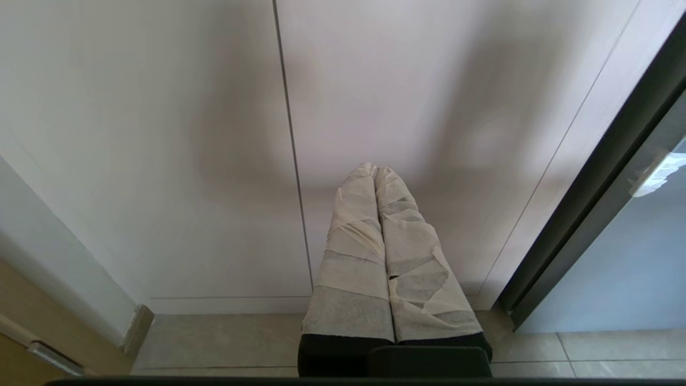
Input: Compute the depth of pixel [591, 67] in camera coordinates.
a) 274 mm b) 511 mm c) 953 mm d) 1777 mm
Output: b)
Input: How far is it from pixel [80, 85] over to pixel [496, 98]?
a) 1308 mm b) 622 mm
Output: b)
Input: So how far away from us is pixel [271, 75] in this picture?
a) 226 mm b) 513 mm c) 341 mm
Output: b)
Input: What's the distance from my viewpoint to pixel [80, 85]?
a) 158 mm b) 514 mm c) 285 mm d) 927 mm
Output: b)
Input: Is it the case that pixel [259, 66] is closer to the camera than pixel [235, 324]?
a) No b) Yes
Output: b)
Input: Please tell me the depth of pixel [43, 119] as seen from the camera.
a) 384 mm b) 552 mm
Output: b)
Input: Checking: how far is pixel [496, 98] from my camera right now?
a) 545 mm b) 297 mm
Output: a)
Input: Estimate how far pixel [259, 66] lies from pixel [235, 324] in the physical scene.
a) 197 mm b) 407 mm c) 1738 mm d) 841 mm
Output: d)
